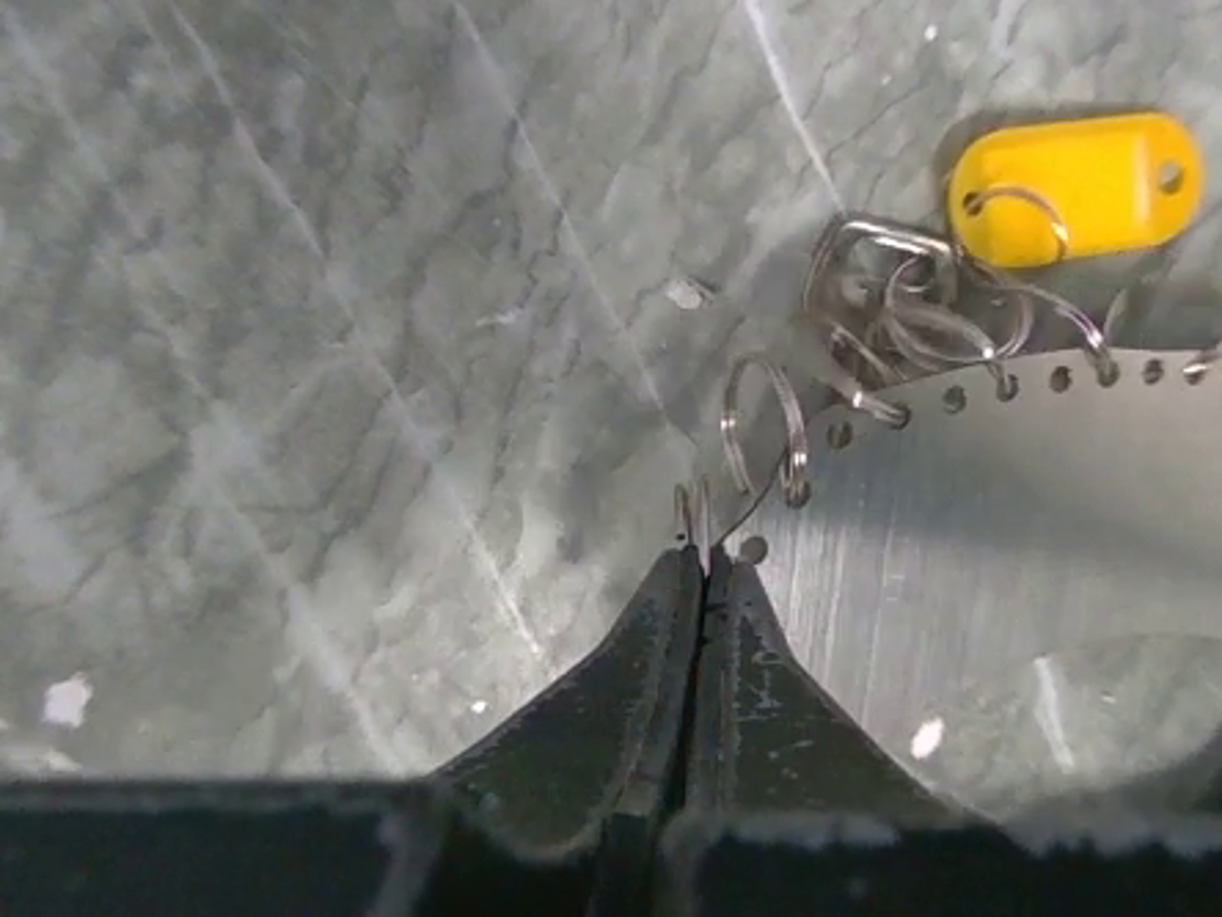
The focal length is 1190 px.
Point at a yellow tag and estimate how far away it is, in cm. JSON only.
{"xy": [1077, 185], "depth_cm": 19.3}
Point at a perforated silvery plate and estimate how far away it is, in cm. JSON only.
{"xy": [1077, 521], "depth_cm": 21.0}
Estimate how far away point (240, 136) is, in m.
0.163
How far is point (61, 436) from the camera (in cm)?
16.7
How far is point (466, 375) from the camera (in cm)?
18.0
